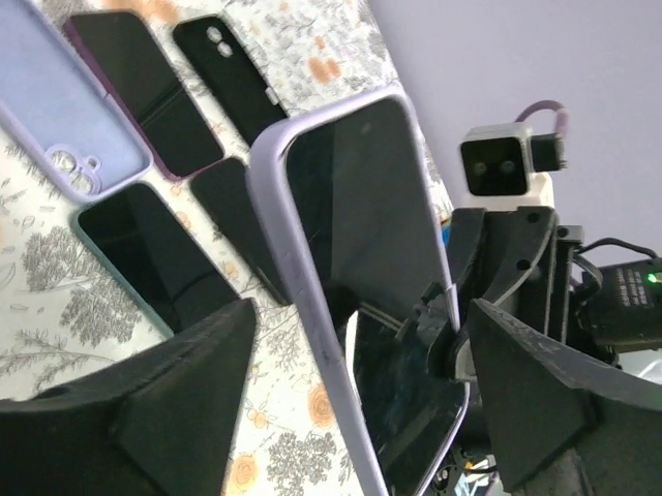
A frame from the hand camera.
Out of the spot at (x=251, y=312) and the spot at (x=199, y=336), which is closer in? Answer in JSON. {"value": "spot at (x=199, y=336)"}
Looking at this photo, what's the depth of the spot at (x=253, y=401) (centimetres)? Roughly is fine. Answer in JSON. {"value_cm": 38}
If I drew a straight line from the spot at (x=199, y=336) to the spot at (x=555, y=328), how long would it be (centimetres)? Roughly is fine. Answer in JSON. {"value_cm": 21}
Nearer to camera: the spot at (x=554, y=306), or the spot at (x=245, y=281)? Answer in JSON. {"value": "spot at (x=554, y=306)"}
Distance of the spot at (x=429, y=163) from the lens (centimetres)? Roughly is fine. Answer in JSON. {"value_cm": 80}
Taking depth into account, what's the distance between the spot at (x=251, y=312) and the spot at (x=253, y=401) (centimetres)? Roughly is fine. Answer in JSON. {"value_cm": 28}
